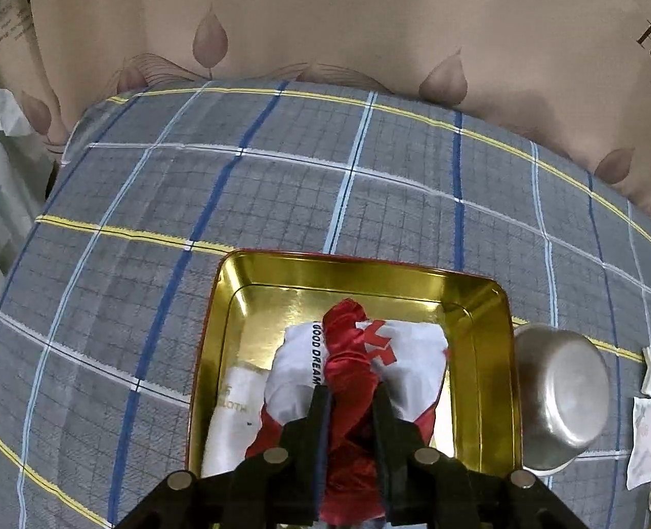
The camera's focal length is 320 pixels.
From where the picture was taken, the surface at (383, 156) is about 28.7 centimeters away.
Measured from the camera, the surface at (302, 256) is 17.6 centimeters away.
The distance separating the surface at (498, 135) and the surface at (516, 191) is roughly 8.5 centimeters.
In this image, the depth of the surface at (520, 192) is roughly 29.1 centimeters.
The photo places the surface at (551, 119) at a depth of 28.5 centimeters.
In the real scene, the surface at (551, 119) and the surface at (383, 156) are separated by 23.6 centimeters, point to point.
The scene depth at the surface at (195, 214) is 24.1 centimeters.
